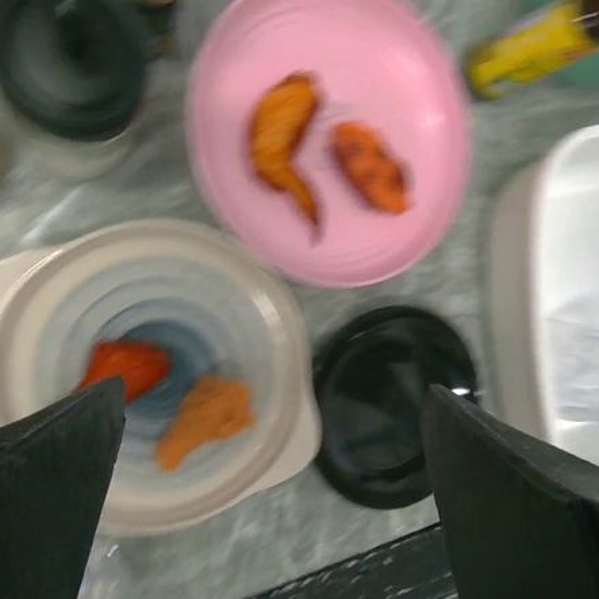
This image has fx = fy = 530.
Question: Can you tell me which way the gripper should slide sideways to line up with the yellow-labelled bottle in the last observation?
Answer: right

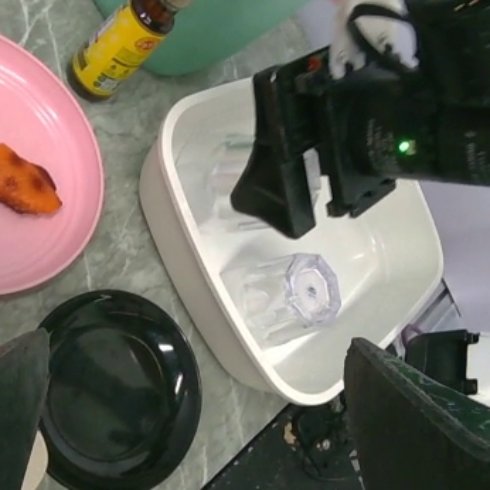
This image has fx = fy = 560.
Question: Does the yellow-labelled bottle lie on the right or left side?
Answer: left

